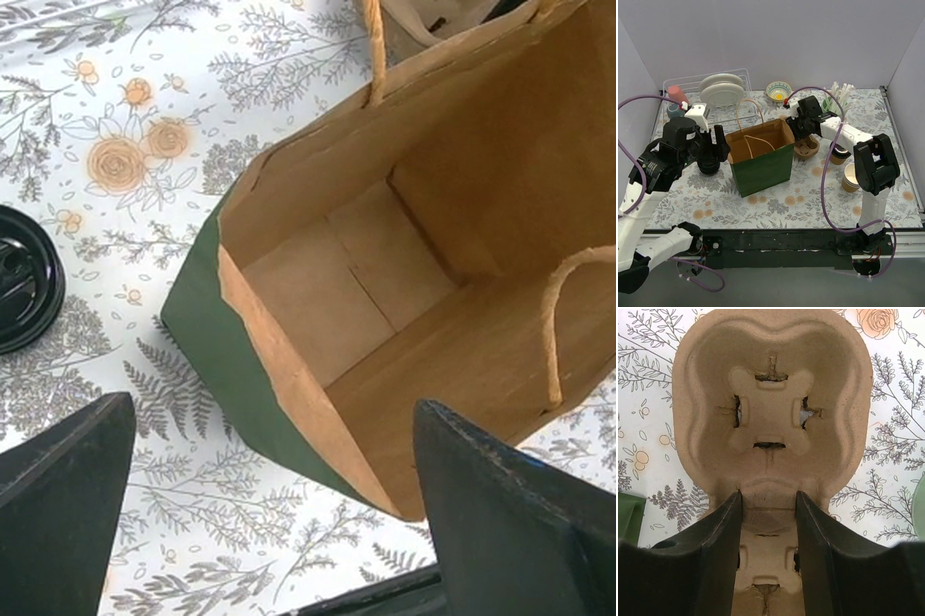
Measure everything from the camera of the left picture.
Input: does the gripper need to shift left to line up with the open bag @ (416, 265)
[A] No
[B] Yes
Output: [A] No
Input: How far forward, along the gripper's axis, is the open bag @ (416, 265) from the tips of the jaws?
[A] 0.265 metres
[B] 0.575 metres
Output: [A] 0.265 metres
